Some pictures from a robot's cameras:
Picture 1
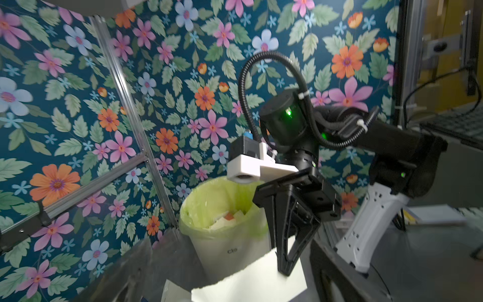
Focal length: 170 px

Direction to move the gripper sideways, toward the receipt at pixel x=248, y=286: right.
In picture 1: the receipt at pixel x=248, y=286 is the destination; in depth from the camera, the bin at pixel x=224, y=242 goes closer
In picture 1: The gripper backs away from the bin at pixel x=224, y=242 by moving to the right.
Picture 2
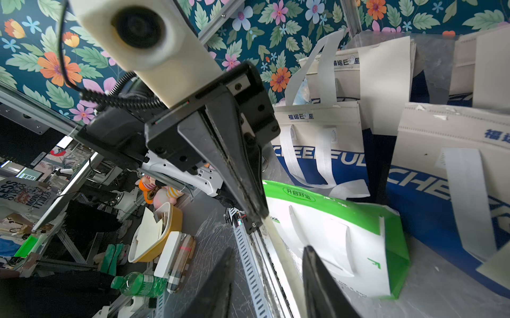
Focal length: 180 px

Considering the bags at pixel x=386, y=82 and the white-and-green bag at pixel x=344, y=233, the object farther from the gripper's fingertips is the bags.
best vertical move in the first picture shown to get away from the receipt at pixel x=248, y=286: up
